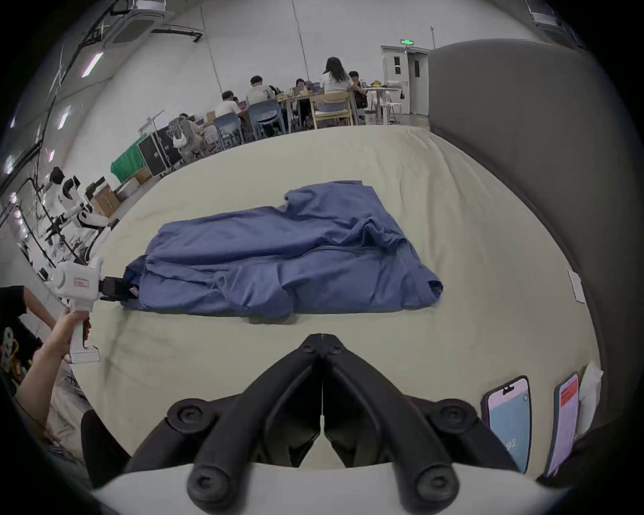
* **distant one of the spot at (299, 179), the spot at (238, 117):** spot at (238, 117)
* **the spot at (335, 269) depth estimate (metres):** 0.26
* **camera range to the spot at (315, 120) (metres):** 2.29
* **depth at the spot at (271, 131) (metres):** 3.02
